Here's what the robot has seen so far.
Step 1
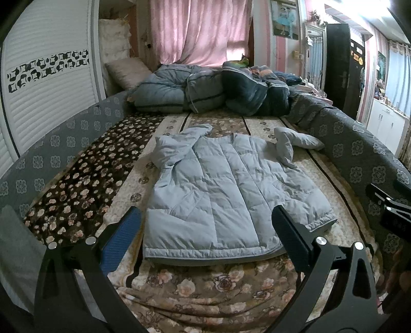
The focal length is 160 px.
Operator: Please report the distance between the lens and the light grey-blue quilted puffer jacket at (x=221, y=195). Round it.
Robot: about 19 inches
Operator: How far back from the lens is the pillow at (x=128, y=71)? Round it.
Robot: about 59 inches
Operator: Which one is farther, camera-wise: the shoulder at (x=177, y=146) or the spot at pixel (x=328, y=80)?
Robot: the spot at pixel (x=328, y=80)
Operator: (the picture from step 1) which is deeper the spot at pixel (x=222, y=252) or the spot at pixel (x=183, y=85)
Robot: the spot at pixel (x=183, y=85)
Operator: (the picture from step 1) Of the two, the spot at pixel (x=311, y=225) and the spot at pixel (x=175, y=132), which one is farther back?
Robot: the spot at pixel (x=175, y=132)
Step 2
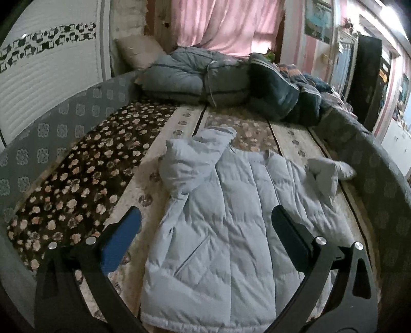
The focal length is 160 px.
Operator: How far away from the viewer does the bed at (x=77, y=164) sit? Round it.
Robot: about 22 inches
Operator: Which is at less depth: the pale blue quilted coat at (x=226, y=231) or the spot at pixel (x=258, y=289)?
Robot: the spot at pixel (x=258, y=289)
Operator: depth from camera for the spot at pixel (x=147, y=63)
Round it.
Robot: about 50 inches
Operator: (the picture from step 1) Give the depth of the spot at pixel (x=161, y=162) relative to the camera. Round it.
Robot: about 24 inches
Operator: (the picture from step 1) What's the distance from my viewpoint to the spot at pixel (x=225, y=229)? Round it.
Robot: about 15 inches
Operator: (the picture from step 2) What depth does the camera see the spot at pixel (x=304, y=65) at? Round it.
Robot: about 58 inches
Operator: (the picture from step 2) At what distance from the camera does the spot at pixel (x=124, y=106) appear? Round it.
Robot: about 40 inches
